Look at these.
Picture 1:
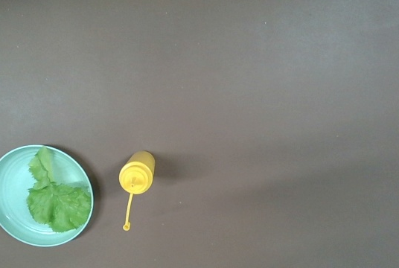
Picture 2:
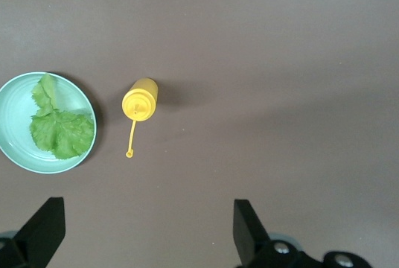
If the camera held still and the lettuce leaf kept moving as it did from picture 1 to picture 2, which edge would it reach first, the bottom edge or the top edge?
The top edge

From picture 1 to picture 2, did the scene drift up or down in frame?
Up

